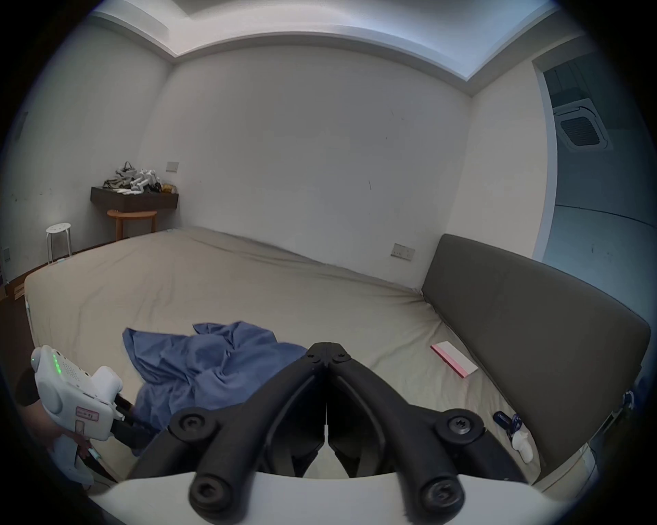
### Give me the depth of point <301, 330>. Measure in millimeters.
632

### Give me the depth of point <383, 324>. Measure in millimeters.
812

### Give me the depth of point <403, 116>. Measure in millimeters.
1127

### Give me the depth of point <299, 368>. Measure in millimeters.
81

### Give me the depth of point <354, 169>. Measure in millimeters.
1269

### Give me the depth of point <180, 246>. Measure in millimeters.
945

